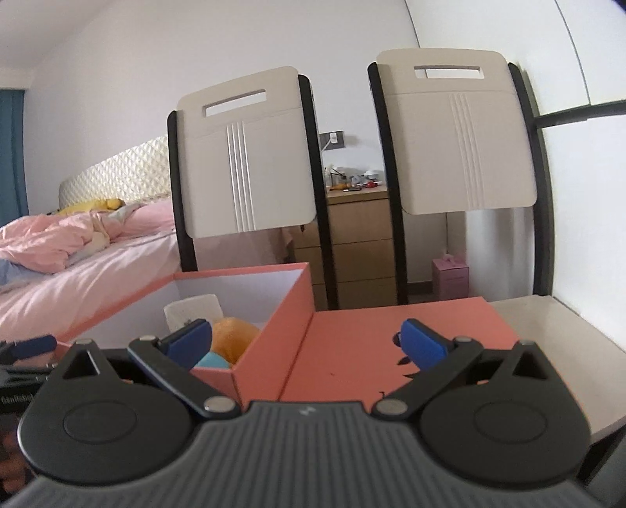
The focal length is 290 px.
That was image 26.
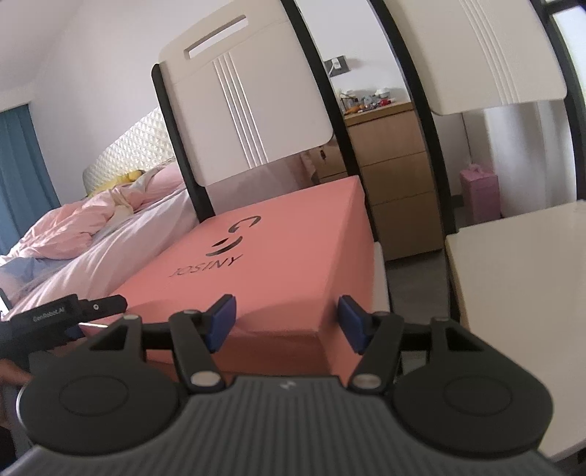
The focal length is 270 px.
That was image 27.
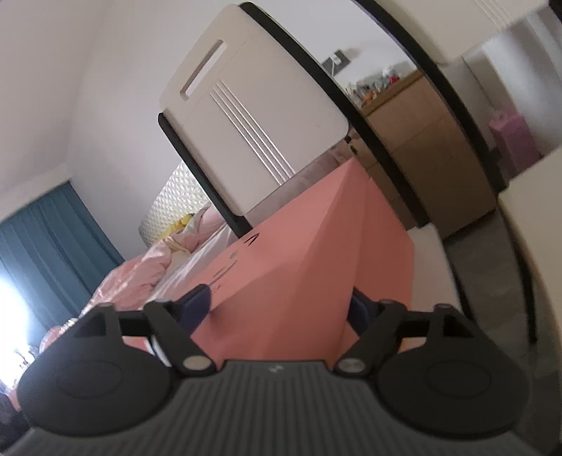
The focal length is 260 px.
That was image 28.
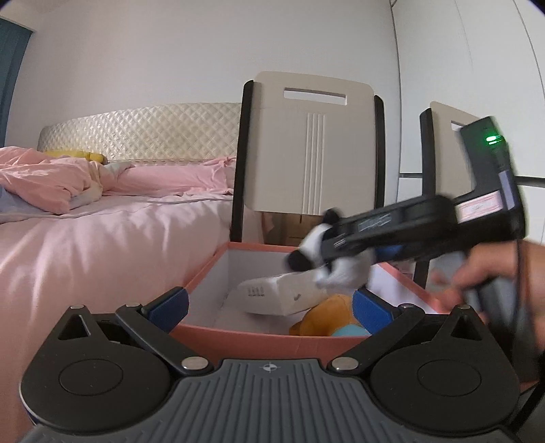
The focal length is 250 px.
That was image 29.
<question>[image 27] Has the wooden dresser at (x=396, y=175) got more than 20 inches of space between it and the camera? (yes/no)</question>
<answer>yes</answer>
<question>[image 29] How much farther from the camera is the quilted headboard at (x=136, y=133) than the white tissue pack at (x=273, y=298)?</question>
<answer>Around 36.3 inches, I think.</answer>
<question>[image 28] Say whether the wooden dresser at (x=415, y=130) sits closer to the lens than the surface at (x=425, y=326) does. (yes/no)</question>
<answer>no</answer>
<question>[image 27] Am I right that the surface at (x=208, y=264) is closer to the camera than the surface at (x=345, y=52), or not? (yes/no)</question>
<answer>yes</answer>
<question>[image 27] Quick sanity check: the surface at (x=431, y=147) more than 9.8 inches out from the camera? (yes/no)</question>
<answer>yes</answer>
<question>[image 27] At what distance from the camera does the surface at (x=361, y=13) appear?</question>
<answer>I'd estimate 36.2 inches.</answer>
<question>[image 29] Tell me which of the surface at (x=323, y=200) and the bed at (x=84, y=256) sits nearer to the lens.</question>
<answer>That would be the bed at (x=84, y=256).</answer>
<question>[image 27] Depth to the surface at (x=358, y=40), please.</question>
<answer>It's about 39.2 inches away.</answer>
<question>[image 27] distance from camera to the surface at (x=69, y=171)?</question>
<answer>It's 77.5 inches away.</answer>
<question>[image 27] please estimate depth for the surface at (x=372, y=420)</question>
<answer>Somewhere near 1.7 inches.</answer>
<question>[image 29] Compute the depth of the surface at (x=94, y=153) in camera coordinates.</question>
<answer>It's about 50.1 inches away.</answer>
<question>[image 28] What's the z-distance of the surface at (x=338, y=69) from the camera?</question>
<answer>The camera is 40.7 inches from the surface at (x=338, y=69).</answer>
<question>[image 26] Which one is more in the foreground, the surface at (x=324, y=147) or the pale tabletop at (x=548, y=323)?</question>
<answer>The pale tabletop at (x=548, y=323) is closer.</answer>
